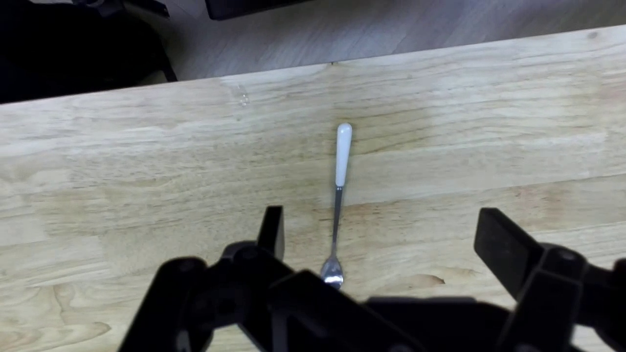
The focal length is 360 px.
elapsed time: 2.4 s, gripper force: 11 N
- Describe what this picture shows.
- A spoon with a white handle lies on a light wooden table, with black gripper parts at the bottom of the view.
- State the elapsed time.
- The elapsed time is 2.4 s.
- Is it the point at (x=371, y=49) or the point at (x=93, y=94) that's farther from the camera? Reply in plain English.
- As for the point at (x=371, y=49) and the point at (x=93, y=94), the farther away is the point at (x=371, y=49).
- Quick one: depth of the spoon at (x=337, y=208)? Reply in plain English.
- The range from the camera to the spoon at (x=337, y=208) is 35.7 centimetres.
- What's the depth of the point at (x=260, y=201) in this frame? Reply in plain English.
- The depth at the point at (x=260, y=201) is 35.9 centimetres.
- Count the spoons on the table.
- One spoon
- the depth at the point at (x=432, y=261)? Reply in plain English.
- The point at (x=432, y=261) is at a depth of 37.9 centimetres.
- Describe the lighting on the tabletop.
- The tabletop is brightly and fairly evenly lit.
